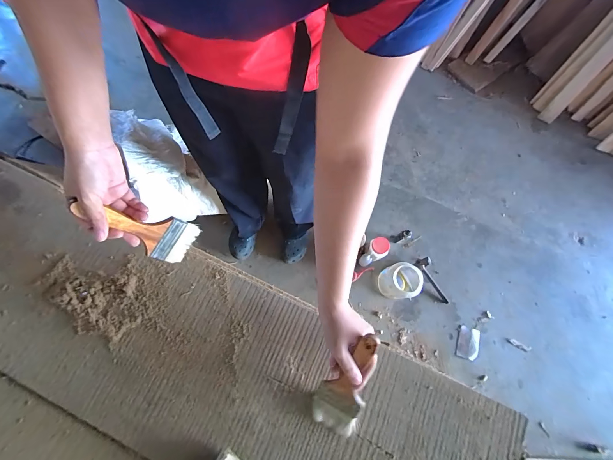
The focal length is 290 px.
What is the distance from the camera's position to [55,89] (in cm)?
31.3

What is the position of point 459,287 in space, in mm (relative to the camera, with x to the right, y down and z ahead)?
(590, 220, 1100)

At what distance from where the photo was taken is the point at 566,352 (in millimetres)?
999

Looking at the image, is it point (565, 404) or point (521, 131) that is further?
point (521, 131)

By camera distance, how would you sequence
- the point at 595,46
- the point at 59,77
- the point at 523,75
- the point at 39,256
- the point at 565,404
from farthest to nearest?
the point at 523,75 → the point at 595,46 → the point at 565,404 → the point at 39,256 → the point at 59,77

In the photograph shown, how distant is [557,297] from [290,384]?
43.69 inches

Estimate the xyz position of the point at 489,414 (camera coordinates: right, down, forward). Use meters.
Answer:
(0.294, 0.296, 0.457)

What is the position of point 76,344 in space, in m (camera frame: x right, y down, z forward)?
(-0.389, 0.194, 0.484)

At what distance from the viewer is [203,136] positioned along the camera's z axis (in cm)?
60.4

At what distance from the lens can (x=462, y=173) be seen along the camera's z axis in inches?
50.26

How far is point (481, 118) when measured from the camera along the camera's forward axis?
136.2cm

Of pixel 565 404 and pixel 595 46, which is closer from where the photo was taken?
pixel 565 404

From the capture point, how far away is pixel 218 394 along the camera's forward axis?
46.6cm

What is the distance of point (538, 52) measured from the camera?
1305 mm

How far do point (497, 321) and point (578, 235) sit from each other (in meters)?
0.498

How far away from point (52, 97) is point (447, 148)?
135.3cm

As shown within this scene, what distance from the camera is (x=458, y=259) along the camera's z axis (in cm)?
113.8

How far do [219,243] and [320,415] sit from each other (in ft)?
2.634

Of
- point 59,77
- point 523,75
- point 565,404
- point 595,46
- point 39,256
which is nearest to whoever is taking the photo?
point 59,77

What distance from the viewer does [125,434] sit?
0.443 meters

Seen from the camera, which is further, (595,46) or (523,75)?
(523,75)

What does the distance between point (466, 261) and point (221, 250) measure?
0.965m

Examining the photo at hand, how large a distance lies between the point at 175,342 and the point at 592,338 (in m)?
1.356
